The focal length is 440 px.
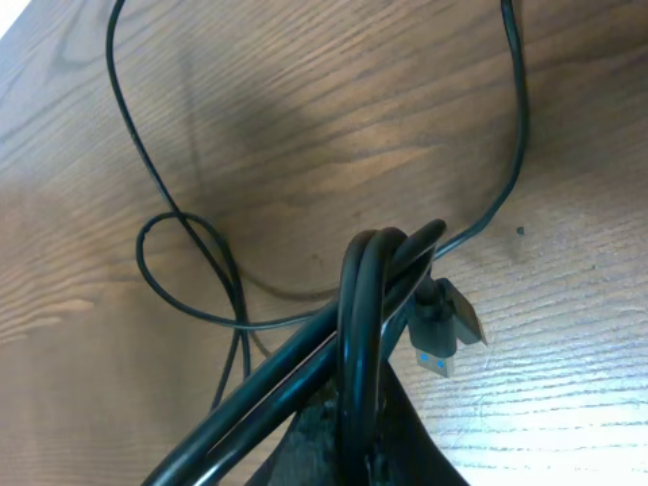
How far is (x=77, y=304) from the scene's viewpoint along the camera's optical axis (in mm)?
428

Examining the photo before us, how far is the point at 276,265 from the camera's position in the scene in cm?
29.0

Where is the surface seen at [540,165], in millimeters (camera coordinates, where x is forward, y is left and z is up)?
(200, -102, 36)

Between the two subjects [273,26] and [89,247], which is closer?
[273,26]

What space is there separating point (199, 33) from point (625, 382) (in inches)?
13.77

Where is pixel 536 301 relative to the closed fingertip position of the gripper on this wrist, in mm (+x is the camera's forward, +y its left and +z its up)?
(105, -95, 7)

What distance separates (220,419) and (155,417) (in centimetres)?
31.8

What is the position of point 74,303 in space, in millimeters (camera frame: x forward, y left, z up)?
(429, 237, -57)

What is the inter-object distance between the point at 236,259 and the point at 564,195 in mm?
209

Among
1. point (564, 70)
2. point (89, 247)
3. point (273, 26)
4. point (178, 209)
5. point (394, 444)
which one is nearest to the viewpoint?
point (394, 444)

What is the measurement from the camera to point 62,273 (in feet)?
1.453

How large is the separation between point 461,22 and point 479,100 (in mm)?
44

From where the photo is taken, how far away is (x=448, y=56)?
0.225m

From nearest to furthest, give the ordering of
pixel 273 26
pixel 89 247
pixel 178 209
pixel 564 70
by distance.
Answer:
pixel 564 70
pixel 273 26
pixel 178 209
pixel 89 247

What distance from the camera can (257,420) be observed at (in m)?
0.082

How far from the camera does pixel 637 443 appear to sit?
177 mm

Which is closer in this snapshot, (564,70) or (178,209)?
(564,70)

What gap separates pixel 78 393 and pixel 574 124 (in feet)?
1.507

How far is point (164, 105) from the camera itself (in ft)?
1.175

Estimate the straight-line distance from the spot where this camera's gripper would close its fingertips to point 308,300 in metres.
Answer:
0.180

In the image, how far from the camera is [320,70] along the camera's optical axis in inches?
10.68

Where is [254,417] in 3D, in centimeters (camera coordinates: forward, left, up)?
(8.2, 1.3, -3.2)

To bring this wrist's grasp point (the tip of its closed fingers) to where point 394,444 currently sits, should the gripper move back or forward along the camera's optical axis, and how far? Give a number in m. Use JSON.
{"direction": "back", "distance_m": 0.031}

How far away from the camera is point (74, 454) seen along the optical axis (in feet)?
1.401

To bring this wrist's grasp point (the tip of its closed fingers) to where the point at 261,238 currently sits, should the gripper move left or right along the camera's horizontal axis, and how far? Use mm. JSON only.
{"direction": "left", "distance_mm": 46}

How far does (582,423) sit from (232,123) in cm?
27.4

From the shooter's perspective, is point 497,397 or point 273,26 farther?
point 273,26
